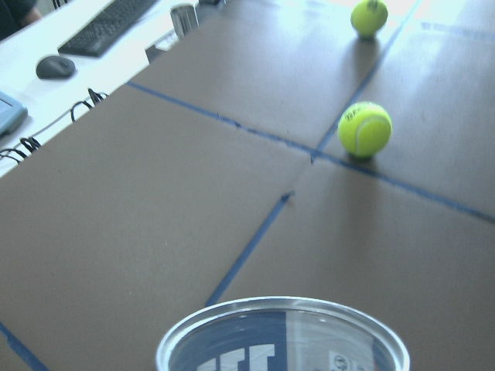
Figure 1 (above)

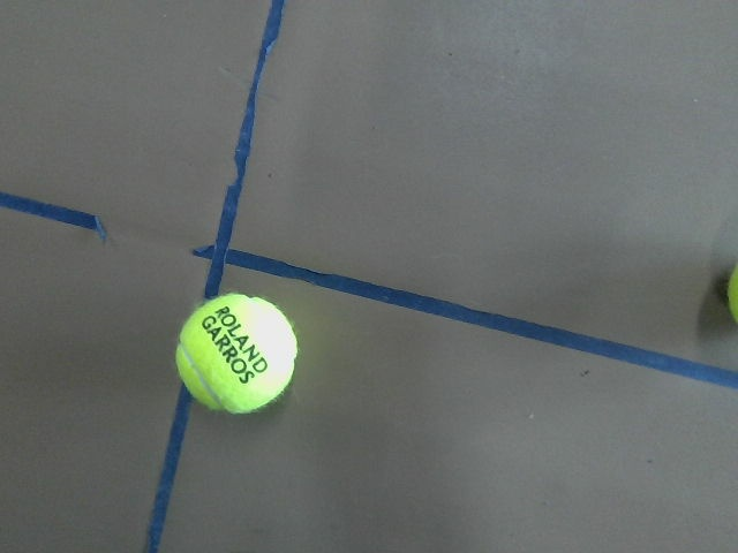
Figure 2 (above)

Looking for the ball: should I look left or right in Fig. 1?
right

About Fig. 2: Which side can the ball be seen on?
left

